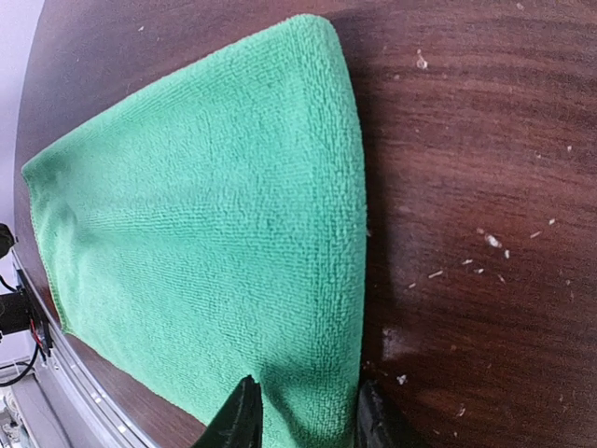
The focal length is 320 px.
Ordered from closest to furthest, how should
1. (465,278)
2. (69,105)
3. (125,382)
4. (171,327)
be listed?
1. (465,278)
2. (171,327)
3. (125,382)
4. (69,105)

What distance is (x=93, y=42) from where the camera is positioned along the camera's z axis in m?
0.186

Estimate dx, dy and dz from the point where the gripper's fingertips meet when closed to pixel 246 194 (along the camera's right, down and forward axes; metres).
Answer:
(-0.018, -0.063, 0.001)

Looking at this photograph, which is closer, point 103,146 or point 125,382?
point 103,146

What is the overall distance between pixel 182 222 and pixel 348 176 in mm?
66

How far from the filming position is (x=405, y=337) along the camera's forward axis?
8.6cm

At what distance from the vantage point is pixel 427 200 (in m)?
0.080

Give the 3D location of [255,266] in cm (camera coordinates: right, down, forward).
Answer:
(-1.4, 1.3, 9.4)

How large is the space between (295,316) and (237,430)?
0.035 meters

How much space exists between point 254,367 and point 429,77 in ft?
0.345

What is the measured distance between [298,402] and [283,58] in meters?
0.102

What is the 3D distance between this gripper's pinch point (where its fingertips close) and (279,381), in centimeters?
1.0

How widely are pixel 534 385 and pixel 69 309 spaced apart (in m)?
0.292

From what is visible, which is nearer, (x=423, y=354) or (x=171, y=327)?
(x=423, y=354)

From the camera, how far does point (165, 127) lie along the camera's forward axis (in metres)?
0.109

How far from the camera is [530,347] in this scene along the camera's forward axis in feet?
0.220

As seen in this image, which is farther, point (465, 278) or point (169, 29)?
point (169, 29)

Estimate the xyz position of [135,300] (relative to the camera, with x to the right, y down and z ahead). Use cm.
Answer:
(-8.3, 3.8, 13.8)

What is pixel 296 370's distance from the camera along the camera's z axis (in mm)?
88

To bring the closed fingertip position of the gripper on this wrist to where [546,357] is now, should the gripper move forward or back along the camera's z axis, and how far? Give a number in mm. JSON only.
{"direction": "back", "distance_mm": 28}

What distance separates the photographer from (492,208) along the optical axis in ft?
0.235

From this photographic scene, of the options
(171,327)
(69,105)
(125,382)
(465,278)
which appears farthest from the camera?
(69,105)

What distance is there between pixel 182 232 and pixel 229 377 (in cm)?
5.8

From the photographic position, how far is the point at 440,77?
2.94 inches

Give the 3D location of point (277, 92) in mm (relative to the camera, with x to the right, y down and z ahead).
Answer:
(-7, -35, 81)

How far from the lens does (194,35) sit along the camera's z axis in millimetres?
122

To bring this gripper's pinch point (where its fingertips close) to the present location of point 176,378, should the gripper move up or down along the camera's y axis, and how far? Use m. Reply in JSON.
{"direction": "down", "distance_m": 0.021}
